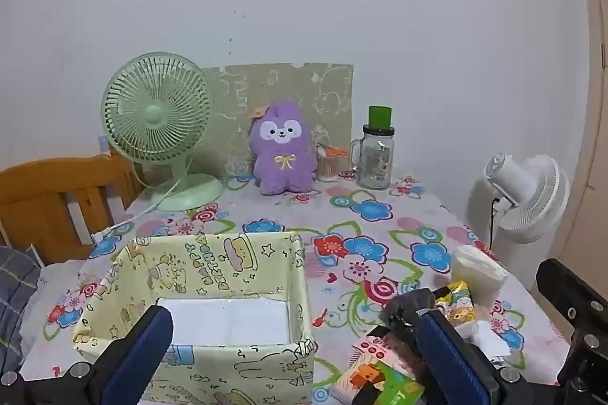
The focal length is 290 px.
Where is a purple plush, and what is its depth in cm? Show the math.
Position in the image: (280, 141)
Opposite edges: (253, 152), (310, 143)
Size in pixels = √((310 - 253)² + (152 - 143)²) = 58 px
Physical size ≈ 12.9 cm
Distance from the camera = focal length · physical size / size in pixels = 290 · 12.9 / 58 = 64.5 cm
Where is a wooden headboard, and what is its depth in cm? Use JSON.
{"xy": [57, 177], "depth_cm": 65.3}
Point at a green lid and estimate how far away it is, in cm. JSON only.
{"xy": [379, 115], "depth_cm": 59.0}
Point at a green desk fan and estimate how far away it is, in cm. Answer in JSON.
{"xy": [156, 102], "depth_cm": 44.2}
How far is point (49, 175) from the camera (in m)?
0.64
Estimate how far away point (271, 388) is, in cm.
20.8
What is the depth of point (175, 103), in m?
0.46
